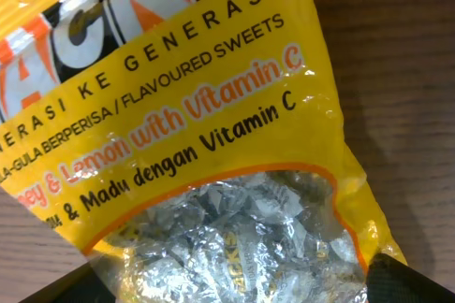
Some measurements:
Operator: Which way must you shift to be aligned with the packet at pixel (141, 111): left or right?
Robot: left
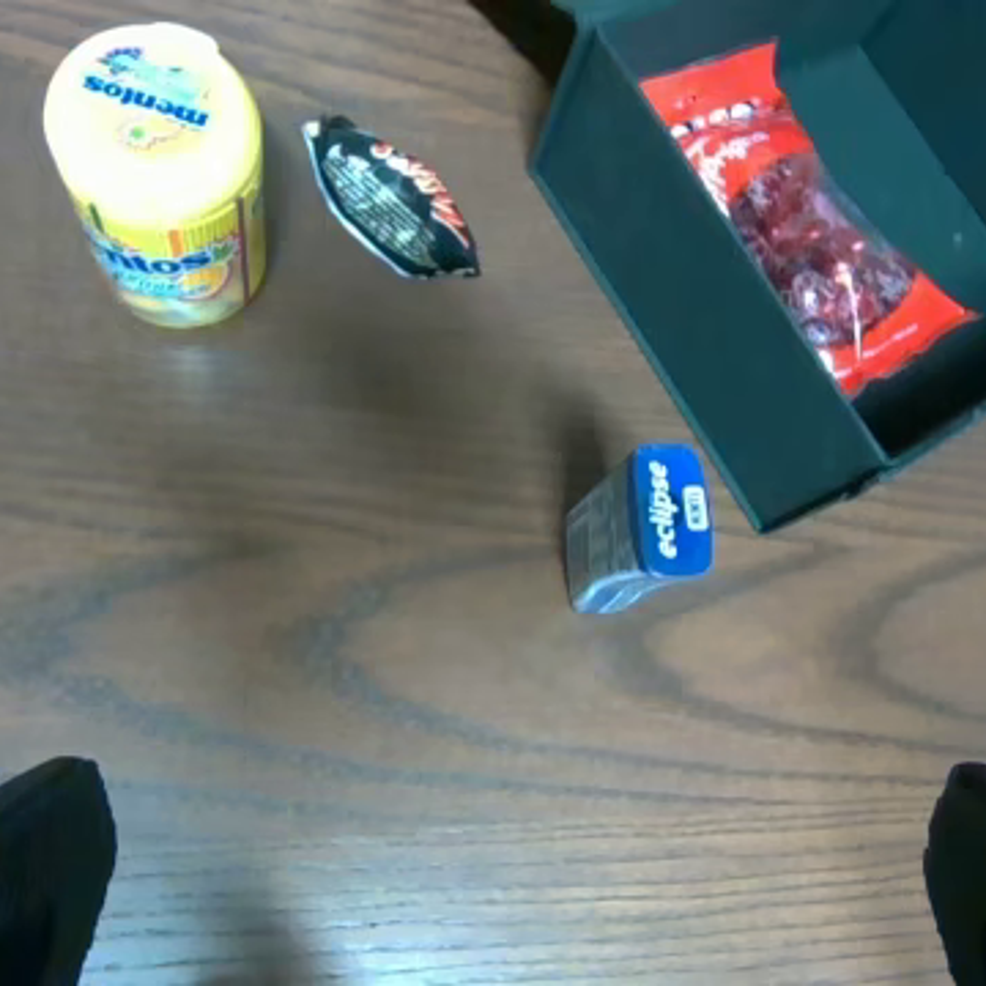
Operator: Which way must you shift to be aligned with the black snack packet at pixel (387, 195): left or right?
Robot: left
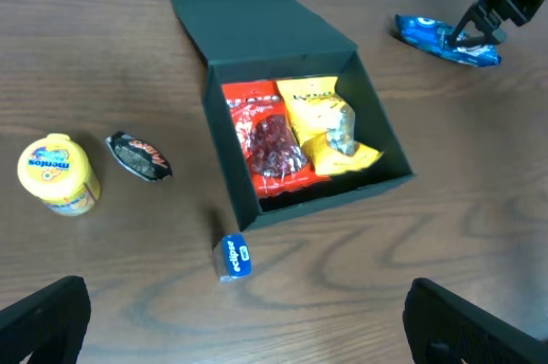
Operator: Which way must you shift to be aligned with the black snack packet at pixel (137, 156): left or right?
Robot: left
